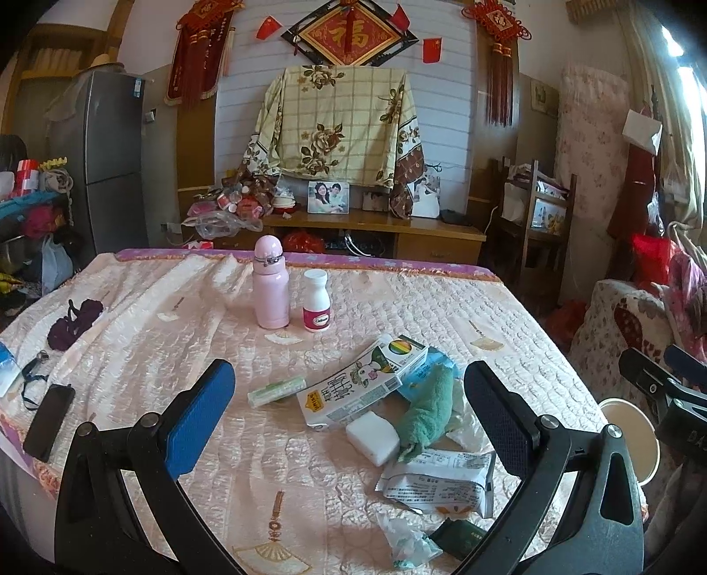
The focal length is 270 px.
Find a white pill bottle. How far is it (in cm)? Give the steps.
Position in the image: (316, 301)
Endpoints: (316, 269), (316, 331)
Span in the image = 331 − 269 = 62 px
Physical span ≈ 11.1 cm
Depth = focal length × physical span ÷ span in the image = 270 × 11.1 ÷ 62 = 48.3 cm
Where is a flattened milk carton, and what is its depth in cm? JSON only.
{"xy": [363, 381], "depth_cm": 29.6}
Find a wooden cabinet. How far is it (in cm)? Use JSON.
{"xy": [376, 226], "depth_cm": 149.9}
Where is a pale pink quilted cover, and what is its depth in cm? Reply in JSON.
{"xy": [186, 336], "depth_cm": 44.0}
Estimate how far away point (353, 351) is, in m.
0.448
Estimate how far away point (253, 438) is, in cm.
28.1
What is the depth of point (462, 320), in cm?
55.3
